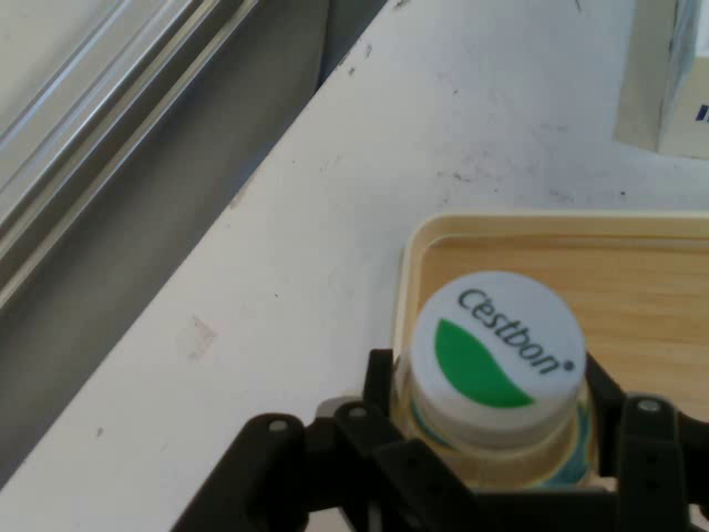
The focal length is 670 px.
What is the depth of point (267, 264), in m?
0.374
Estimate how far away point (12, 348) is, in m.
0.553
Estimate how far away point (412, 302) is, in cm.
33.5
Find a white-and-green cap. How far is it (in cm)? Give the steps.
Location: (499, 349)
Edge pixels: (498, 272), (498, 447)
Span in pixels = 447 - 272 = 175 px
True span ≈ 4.0 cm
Distance = focal length · true span / span in pixels = 670 · 4.0 / 175 = 15.3 cm
